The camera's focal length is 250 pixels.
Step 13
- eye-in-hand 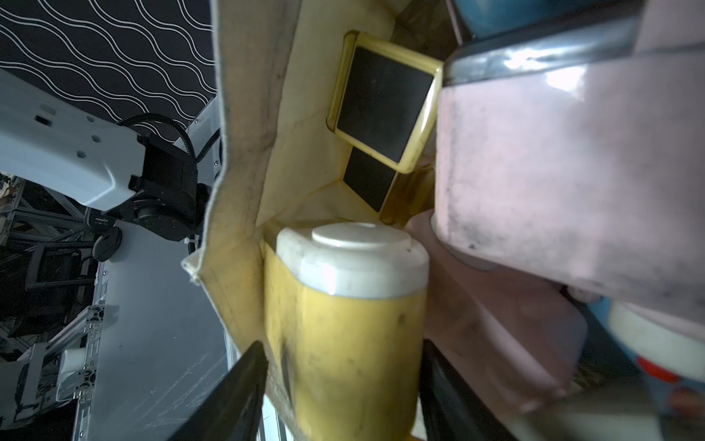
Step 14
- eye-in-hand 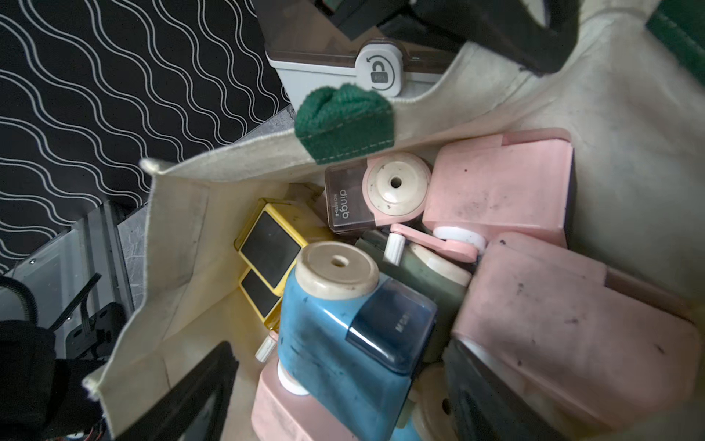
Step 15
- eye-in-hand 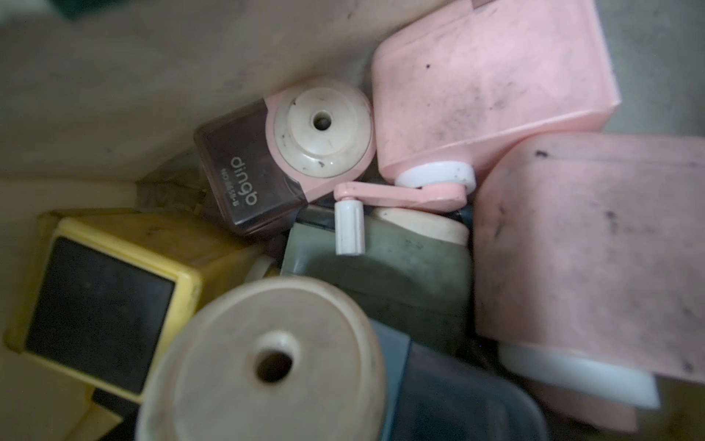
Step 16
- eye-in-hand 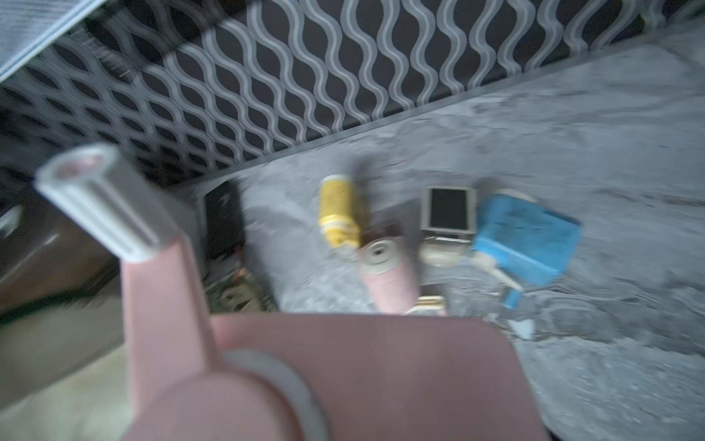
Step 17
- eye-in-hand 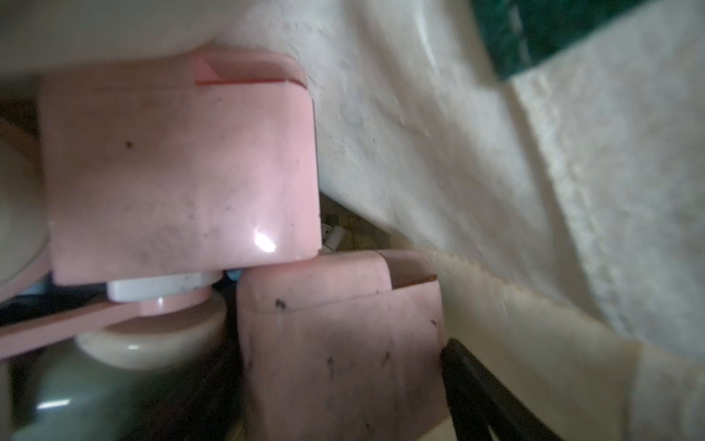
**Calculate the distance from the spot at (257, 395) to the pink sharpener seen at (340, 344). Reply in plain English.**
In the real scene, the spot at (257, 395) and the pink sharpener seen at (340, 344) are separated by 29 millimetres, point to point.

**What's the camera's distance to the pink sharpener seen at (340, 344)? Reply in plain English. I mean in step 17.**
Seen from the camera, the pink sharpener seen at (340, 344) lies at a depth of 79 millimetres.

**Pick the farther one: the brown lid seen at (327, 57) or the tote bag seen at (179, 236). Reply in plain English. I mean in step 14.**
Of the brown lid seen at (327, 57) and the tote bag seen at (179, 236), the more remote from the camera is the brown lid.

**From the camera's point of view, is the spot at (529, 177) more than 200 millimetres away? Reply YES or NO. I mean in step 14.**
NO

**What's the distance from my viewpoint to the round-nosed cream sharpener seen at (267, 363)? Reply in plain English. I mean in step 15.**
The depth of the round-nosed cream sharpener seen at (267, 363) is 64 millimetres.

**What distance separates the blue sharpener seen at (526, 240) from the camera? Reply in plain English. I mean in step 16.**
The picture puts the blue sharpener seen at (526, 240) at a depth of 229 millimetres.

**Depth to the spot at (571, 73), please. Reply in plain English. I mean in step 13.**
The depth of the spot at (571, 73) is 49 millimetres.

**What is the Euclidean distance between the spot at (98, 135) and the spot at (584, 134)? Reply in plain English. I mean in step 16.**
The straight-line distance between the spot at (98, 135) and the spot at (584, 134) is 864 millimetres.

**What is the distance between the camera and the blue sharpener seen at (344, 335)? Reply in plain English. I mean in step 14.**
Seen from the camera, the blue sharpener seen at (344, 335) lies at a depth of 104 millimetres.

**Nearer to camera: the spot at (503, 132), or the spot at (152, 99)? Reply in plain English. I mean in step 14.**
Out of the spot at (503, 132) and the spot at (152, 99), closest to the camera is the spot at (503, 132).

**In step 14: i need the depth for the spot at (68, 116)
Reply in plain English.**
From where the picture was taken, the spot at (68, 116) is about 354 millimetres away.

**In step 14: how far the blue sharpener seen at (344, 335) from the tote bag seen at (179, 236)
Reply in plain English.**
The direct distance between the blue sharpener seen at (344, 335) and the tote bag seen at (179, 236) works out to 94 millimetres.

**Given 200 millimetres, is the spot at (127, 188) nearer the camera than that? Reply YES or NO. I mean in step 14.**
NO

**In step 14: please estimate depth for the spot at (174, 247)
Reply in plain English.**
The camera is separated from the spot at (174, 247) by 127 millimetres.

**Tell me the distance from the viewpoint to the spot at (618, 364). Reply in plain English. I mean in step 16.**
The picture puts the spot at (618, 364) at a depth of 219 millimetres.

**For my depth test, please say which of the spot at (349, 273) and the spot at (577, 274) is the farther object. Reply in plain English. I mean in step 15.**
Of the spot at (349, 273) and the spot at (577, 274), the more distant from the viewpoint is the spot at (349, 273).

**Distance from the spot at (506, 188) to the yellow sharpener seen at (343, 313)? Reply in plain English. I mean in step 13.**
As the crow flies, the yellow sharpener seen at (343, 313) to the spot at (506, 188) is 53 millimetres.

